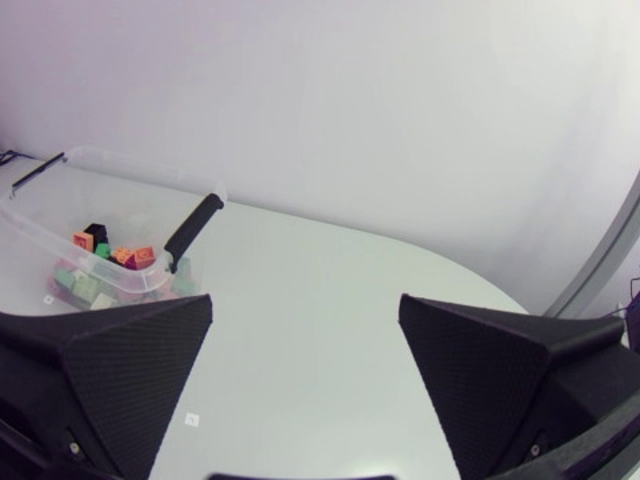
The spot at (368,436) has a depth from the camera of 12.6 in.
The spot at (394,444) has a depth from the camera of 12.4 in.
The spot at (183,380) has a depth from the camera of 3.1 in.
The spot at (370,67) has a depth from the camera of 18.8 in.
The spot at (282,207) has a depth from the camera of 26.1 in.
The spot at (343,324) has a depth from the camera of 18.0 in.
